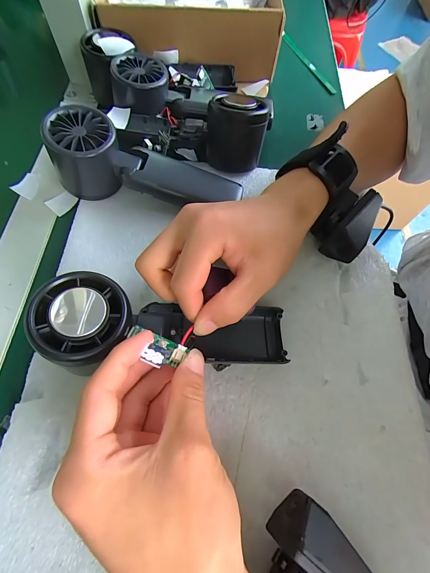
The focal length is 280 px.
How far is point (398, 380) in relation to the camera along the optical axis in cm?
20.7

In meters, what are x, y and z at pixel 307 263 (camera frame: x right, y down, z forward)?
(0.082, -0.020, 0.248)

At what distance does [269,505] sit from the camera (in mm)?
175

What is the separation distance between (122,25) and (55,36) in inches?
2.83

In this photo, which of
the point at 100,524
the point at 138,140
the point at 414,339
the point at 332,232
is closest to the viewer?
the point at 100,524

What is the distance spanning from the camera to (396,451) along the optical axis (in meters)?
0.190

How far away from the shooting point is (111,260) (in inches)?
9.33

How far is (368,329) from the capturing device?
0.223m

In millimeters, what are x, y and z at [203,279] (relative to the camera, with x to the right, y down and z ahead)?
(-7, -4, 165)

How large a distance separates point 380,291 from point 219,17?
321 millimetres

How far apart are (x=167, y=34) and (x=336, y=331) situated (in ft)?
1.184

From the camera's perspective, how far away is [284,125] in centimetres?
32.8

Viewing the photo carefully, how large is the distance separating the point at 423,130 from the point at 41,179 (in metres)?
0.342

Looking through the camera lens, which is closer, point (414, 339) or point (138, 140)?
point (138, 140)

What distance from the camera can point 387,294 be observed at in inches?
9.26

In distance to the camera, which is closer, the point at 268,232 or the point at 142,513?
the point at 142,513

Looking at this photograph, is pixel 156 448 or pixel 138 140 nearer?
pixel 156 448

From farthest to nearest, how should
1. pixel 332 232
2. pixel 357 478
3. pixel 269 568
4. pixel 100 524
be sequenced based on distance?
pixel 332 232
pixel 357 478
pixel 269 568
pixel 100 524

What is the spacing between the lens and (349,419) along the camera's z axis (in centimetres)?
19.6

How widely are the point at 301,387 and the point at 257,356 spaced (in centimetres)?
4.0

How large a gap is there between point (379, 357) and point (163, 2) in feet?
1.504

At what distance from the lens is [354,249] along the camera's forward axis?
0.728 feet

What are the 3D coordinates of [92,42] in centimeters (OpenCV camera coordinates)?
(-12.3, -24.5, 28.2)
